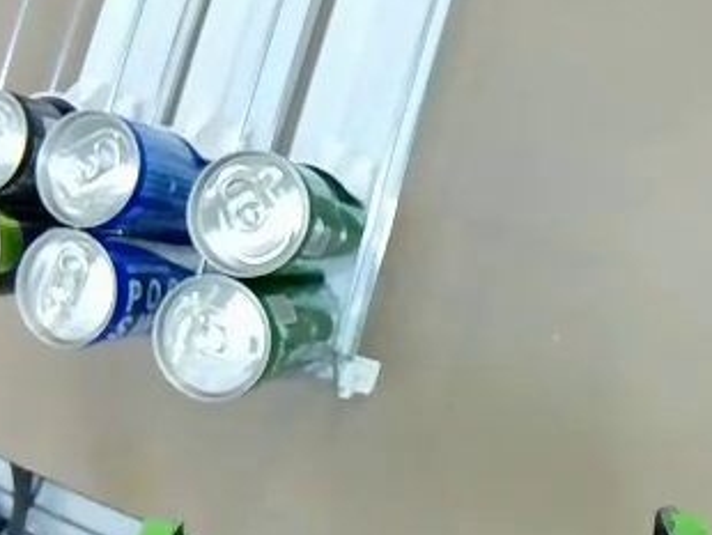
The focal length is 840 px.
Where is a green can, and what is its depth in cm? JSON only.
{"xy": [265, 214], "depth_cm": 32.8}
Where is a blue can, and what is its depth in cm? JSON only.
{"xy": [115, 175], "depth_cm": 33.4}
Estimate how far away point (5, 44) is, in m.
0.492
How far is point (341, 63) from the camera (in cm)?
46.1
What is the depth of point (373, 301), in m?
0.466
